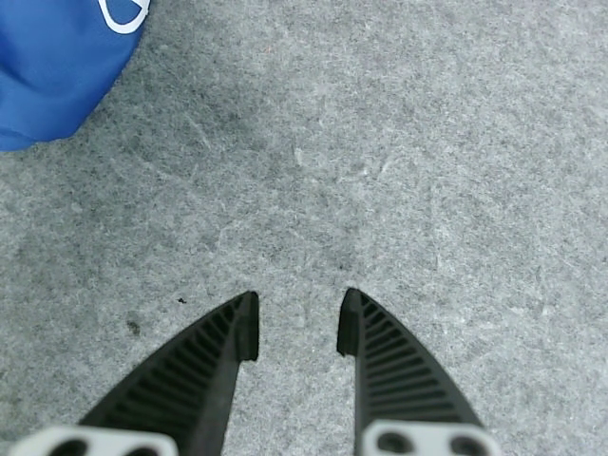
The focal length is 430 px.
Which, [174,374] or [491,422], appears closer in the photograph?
[174,374]

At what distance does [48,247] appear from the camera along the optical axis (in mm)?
217

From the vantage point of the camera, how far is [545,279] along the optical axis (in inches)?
9.84

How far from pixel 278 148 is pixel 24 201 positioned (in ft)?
0.44

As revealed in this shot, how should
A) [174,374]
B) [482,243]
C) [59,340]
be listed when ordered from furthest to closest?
[482,243], [59,340], [174,374]

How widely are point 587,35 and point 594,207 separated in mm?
113

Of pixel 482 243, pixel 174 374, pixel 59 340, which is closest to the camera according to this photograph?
pixel 174 374

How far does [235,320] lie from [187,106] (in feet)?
0.52

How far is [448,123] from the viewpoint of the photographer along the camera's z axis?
25.4 centimetres

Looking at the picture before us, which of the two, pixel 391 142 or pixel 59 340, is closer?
pixel 59 340

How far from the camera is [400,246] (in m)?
0.24

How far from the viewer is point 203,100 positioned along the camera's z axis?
23.6 cm

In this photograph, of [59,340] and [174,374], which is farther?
[59,340]

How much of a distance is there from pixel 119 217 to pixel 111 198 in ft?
0.04

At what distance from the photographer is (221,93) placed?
0.781ft

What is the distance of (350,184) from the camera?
241 millimetres

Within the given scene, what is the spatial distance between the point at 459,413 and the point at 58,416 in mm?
202

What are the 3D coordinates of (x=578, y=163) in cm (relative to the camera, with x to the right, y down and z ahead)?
(16.3, -3.9, 26.2)

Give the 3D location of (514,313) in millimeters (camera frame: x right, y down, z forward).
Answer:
(116, 49, 245)

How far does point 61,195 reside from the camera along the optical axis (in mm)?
221

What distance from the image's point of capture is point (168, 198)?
0.746ft

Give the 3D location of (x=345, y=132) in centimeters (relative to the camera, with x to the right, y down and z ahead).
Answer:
(2.0, -5.5, 24.5)

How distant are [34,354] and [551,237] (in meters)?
0.29
